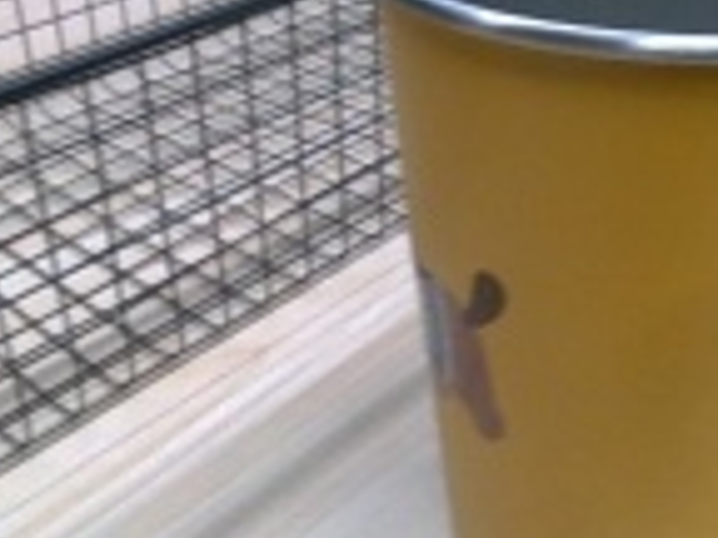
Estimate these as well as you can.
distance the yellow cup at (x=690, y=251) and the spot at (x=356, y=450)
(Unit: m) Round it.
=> 0.12 m
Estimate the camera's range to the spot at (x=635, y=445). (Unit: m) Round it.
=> 0.14 m
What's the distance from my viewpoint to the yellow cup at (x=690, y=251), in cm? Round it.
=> 12 cm
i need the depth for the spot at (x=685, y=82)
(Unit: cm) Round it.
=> 11 cm
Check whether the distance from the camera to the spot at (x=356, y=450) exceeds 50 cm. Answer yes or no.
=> No
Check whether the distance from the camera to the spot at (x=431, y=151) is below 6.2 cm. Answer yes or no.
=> No
